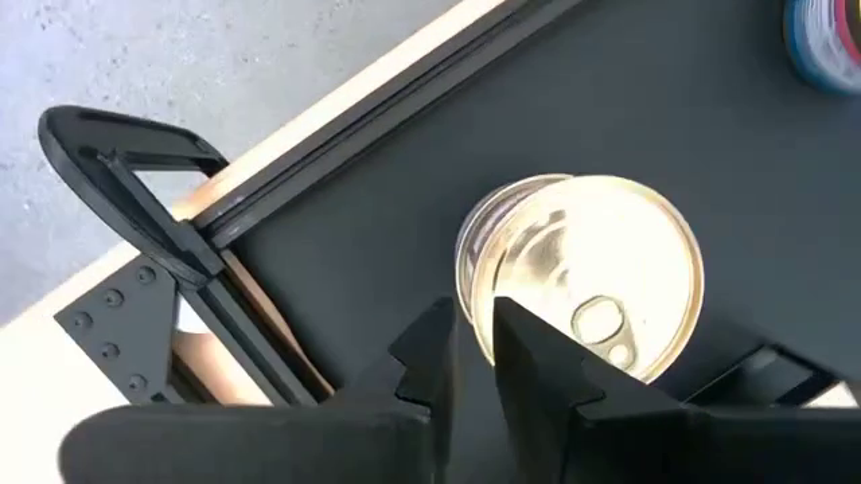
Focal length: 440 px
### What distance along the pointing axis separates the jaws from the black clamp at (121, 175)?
Approximately 3.8 inches.

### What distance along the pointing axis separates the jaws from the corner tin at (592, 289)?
Approximately 1.8 inches.

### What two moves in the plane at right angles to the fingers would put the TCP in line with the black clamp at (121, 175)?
Left: 6.0 inches and up: 0.7 inches.

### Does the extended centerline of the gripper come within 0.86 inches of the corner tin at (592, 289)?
Nope.

